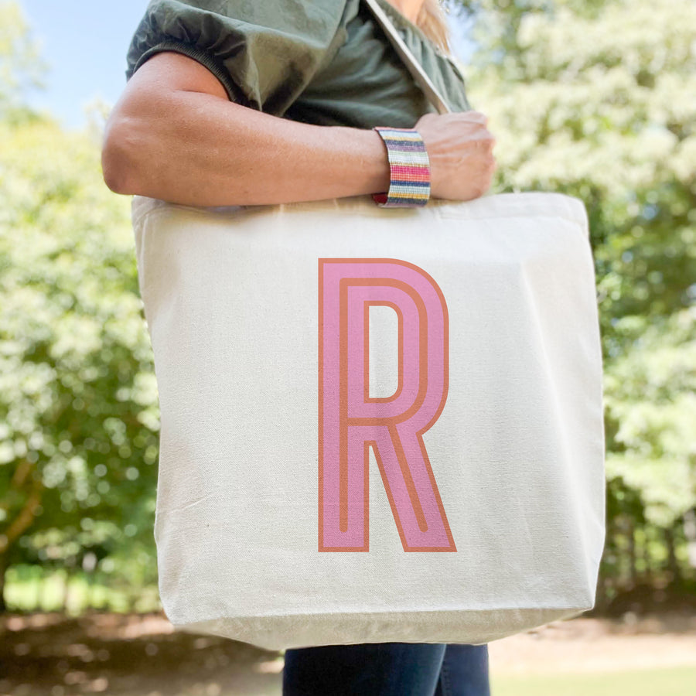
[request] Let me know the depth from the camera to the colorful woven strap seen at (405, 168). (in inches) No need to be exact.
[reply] Roughly 41 inches.
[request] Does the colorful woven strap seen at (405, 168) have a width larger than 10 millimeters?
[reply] yes
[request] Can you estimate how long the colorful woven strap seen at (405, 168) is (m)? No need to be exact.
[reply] Roughly 0.07 meters at its longest.
